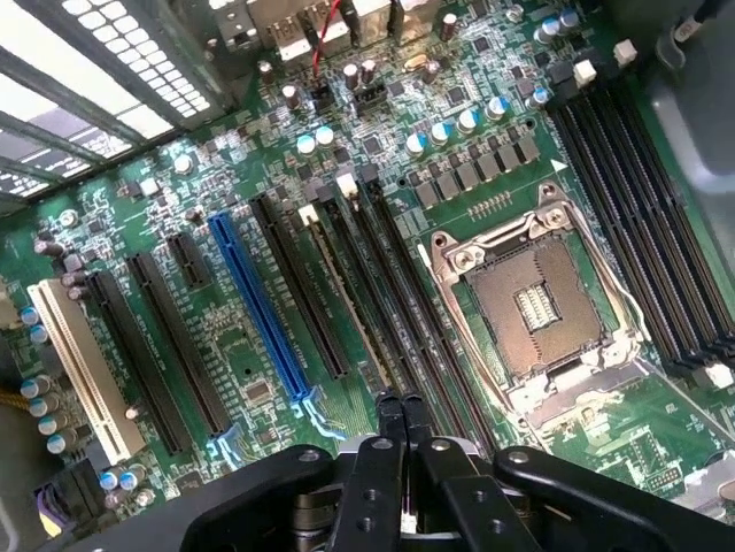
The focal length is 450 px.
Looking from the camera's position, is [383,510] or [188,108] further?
[188,108]

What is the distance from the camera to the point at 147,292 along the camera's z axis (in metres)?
0.20

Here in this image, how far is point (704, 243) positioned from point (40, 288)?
0.30 meters

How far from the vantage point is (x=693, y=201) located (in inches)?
8.47

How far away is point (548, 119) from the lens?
8.38 inches

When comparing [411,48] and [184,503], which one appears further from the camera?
[411,48]

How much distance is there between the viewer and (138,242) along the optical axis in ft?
0.69

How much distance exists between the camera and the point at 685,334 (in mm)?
212

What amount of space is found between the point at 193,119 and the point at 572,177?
17.8cm

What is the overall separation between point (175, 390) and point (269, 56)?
0.16 m

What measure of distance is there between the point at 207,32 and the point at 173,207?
7.7 centimetres

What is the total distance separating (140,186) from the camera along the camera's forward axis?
8.26 inches

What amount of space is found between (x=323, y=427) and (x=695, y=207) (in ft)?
0.67

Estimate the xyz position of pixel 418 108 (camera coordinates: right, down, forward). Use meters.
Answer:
(0.024, -0.081, 0.212)

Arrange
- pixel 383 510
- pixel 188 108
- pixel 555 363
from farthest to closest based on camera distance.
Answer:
1. pixel 555 363
2. pixel 188 108
3. pixel 383 510

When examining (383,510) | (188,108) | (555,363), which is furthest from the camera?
(555,363)

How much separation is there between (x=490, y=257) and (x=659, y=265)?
0.264 feet

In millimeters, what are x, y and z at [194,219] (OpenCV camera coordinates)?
(-80, -29, 210)

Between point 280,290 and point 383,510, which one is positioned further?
point 280,290

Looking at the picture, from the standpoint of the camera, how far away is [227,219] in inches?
8.01

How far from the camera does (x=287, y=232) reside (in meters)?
0.21

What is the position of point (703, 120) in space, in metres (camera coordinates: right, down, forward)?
(0.149, -0.071, 0.198)

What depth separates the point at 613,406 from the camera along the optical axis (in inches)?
8.45
